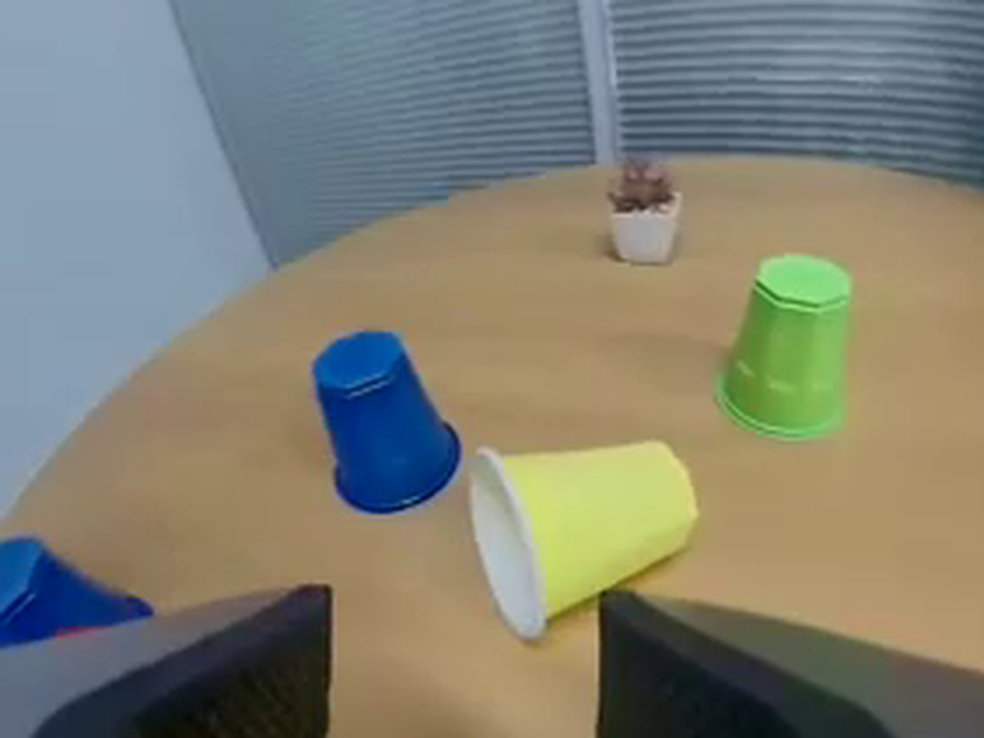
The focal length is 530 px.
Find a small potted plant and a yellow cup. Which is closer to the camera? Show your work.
Small potted plant: at (646, 208), depth ≈ 39.5 cm
Yellow cup: at (576, 519), depth ≈ 17.3 cm
Comparison: 17.3 < 39.5
Closer to the camera: yellow cup
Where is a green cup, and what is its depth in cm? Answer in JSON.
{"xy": [786, 365], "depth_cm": 23.2}
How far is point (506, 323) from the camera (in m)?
0.387
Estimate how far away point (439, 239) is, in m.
0.540
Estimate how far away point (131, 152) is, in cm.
129.4
